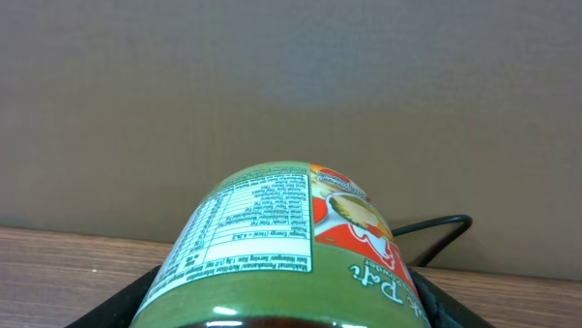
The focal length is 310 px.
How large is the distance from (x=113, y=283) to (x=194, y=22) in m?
0.19

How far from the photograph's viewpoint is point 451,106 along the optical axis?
187mm

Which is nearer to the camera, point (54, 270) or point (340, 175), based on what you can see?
point (340, 175)

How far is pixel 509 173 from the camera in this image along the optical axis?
20.6 cm

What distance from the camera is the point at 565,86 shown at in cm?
17.5

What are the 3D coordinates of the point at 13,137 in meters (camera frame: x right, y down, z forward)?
(-0.214, -0.020, 0.234)

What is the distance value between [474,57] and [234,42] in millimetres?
134

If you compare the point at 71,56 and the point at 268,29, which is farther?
the point at 71,56

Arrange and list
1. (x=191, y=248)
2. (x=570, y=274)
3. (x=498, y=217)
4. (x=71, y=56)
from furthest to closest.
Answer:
(x=570, y=274), (x=498, y=217), (x=71, y=56), (x=191, y=248)

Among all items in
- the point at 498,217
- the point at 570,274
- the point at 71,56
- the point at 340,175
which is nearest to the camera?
the point at 340,175

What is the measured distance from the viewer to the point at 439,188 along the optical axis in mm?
217

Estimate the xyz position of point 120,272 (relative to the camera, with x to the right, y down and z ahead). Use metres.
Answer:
(-0.132, 0.084, 0.237)

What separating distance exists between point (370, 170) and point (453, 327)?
0.16 metres

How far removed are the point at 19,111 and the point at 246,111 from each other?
16.9cm

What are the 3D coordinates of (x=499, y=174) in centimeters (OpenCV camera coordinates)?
(13.7, 0.7, 20.7)

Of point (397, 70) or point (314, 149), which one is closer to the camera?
point (397, 70)

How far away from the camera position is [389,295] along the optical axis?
6.1cm

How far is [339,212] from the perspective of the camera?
77 mm

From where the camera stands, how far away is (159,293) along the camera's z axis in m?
0.06

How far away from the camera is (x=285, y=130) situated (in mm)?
208

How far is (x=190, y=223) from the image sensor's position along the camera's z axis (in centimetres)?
8.6

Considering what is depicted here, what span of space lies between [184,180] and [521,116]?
227mm

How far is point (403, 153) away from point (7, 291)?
0.30m
